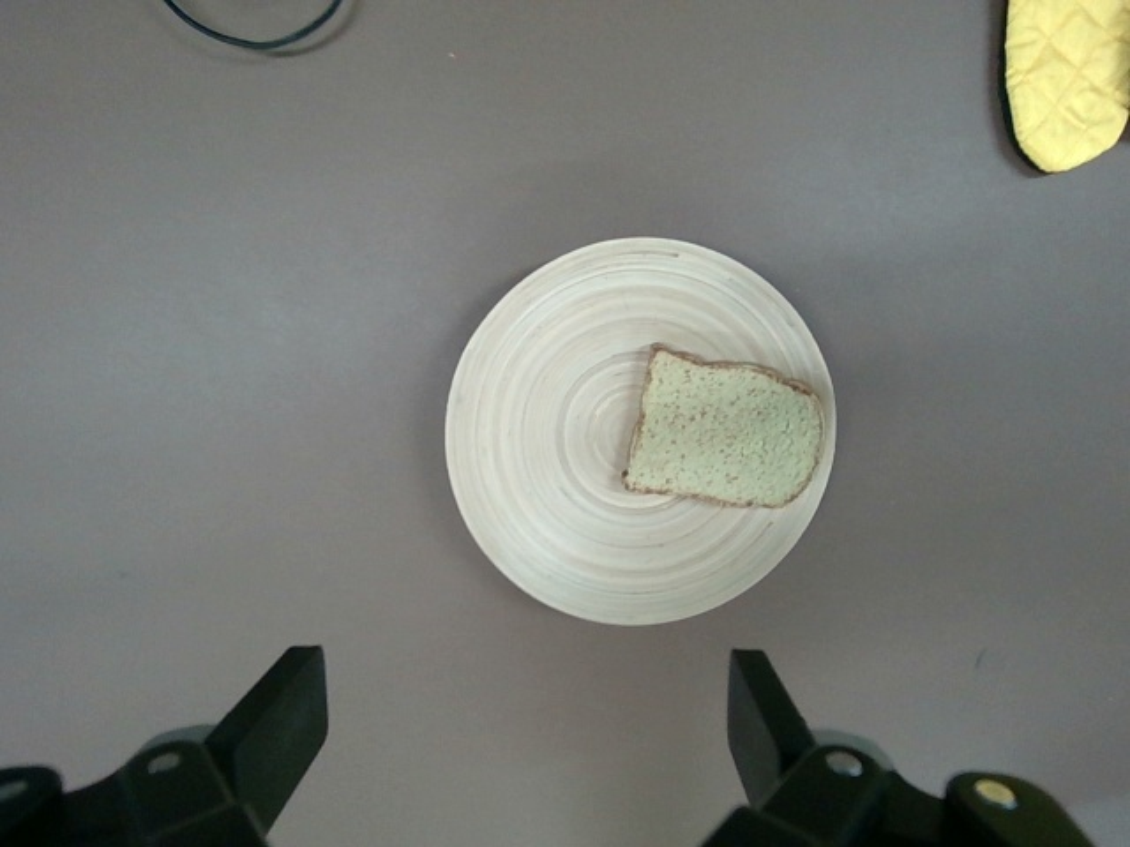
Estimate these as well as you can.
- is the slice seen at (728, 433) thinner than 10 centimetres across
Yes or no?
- No
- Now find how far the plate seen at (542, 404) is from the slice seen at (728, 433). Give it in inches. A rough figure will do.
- 6 inches
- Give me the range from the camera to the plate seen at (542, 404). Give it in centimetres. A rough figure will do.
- 54 centimetres
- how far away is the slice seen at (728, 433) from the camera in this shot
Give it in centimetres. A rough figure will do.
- 53 centimetres
